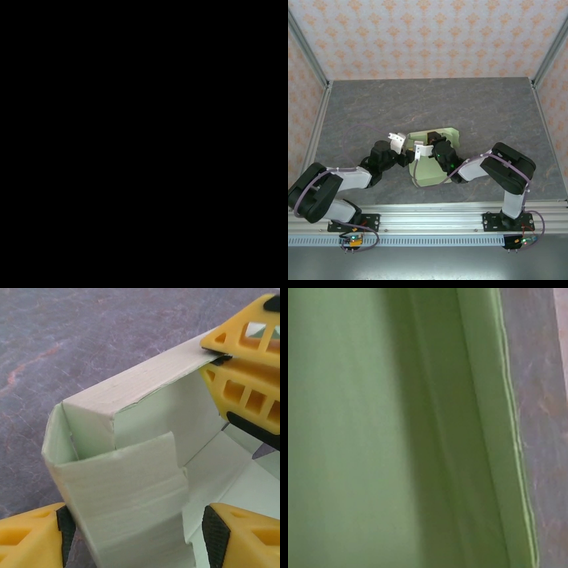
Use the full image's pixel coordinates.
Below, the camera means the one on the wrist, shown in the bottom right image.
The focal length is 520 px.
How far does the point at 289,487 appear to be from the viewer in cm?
11.8

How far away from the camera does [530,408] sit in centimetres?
40.6

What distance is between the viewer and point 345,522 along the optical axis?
121 mm

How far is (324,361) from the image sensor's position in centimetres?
11.6

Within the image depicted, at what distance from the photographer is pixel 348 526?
0.12 m

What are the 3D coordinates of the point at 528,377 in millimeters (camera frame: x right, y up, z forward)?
(80, 40, 409)

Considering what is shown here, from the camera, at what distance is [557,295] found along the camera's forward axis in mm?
510

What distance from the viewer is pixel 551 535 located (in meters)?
0.42

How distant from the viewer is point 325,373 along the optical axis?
0.383 feet

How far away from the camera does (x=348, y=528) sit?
4.76 inches

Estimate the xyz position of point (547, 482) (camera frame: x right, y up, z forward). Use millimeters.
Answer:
(99, -46, 426)

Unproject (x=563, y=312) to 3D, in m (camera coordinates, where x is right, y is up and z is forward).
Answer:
(0.136, 0.118, 0.509)
